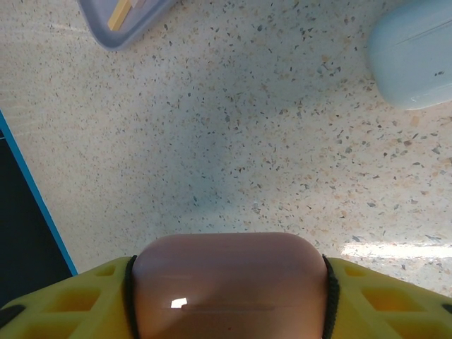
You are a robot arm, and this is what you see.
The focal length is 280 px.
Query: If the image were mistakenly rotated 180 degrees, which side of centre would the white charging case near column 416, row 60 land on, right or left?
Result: left
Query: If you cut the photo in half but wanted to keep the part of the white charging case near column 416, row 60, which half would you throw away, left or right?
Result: left
